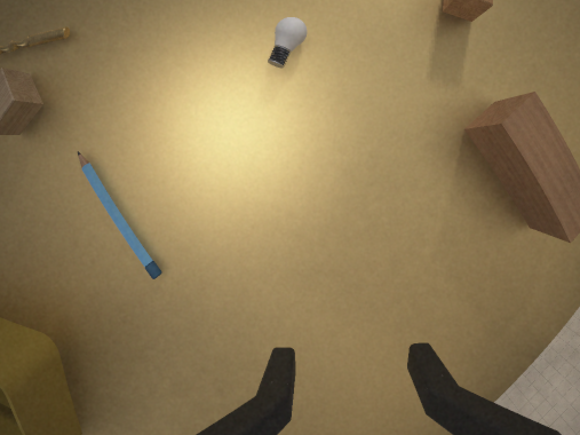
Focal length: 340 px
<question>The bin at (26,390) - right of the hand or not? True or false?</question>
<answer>False.</answer>
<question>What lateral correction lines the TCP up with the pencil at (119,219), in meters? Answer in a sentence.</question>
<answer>With respect to the gripper tips, the lateral displacement of the pencil at (119,219) is 0.158 meters left.</answer>
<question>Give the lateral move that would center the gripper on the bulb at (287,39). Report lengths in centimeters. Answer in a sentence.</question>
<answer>Centering the tool tip on the bulb at (287,39) calls for a sideways translation of 3.0 centimeters left.</answer>
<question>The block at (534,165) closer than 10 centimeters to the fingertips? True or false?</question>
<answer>False.</answer>
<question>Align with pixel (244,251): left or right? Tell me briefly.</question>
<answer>To reach pixel (244,251), the hand has to go left.</answer>
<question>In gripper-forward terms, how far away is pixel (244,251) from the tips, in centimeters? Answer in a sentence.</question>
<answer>Along where the gripper points, the separation between its tips and pixel (244,251) is 13.8 centimeters.</answer>
